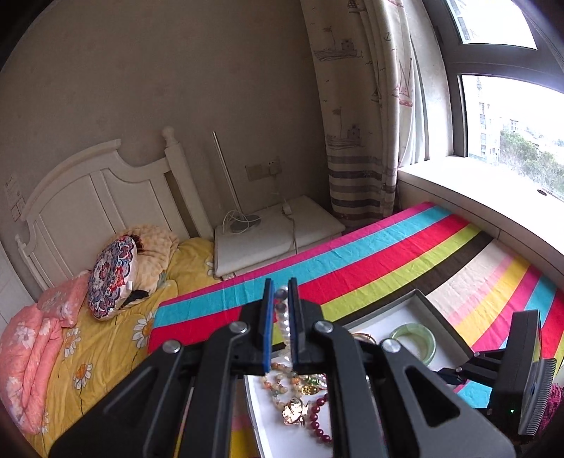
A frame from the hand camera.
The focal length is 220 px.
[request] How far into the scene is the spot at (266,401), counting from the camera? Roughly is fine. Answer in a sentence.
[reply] The depth is 22 centimetres.
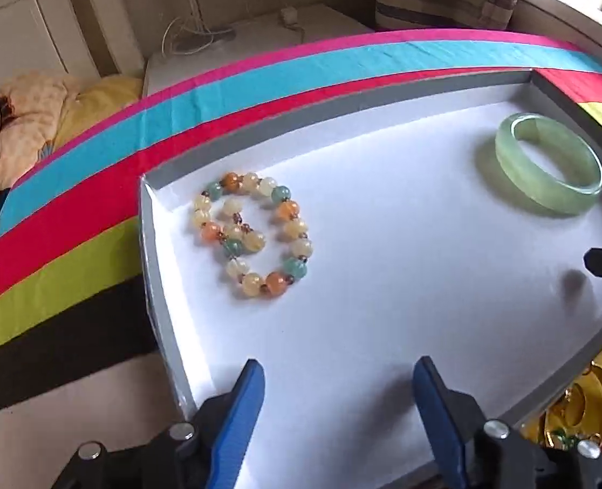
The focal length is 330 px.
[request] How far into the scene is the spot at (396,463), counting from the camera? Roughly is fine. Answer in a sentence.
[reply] The depth is 9 centimetres.
